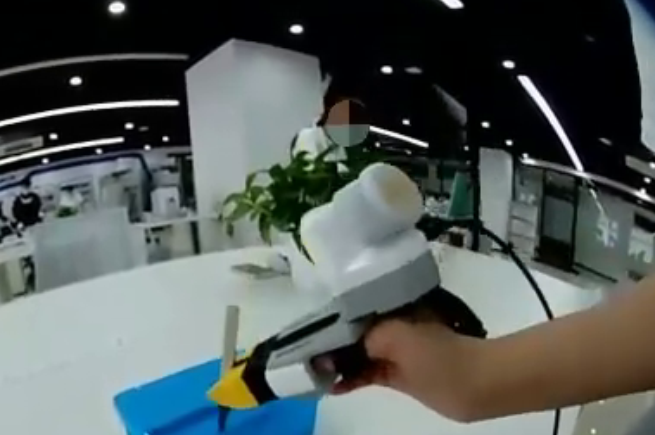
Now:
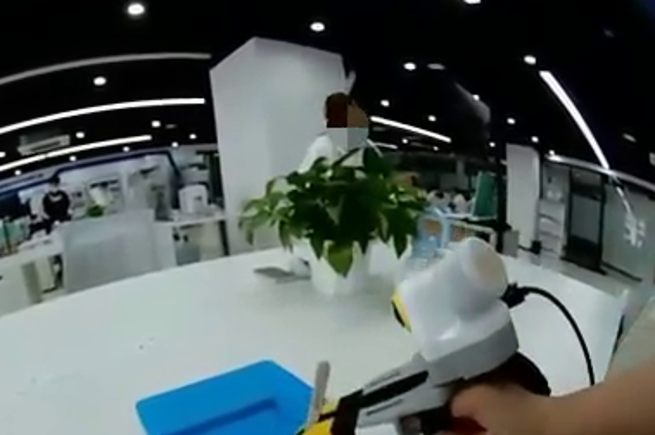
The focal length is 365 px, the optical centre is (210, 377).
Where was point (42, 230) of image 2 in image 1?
[12, 234]
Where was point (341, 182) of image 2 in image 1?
[324, 174]
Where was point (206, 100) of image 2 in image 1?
[181, 102]
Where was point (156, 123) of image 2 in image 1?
[129, 125]
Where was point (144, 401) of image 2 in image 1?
[121, 394]
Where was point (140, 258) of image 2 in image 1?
[112, 259]
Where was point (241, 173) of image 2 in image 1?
[213, 175]
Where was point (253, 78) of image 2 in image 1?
[229, 80]
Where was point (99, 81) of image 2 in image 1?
[75, 82]
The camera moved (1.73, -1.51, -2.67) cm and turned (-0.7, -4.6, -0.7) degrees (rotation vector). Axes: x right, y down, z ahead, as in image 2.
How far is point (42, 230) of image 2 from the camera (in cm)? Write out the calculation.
Same point in image 1: (12, 234)
Lens distortion: too large to triangulate
Estimated depth ≈ 438.4 cm
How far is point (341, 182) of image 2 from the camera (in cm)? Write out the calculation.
Same point in image 1: (324, 174)
Lens distortion: too large to triangulate
Estimated depth ≈ 59.0 cm
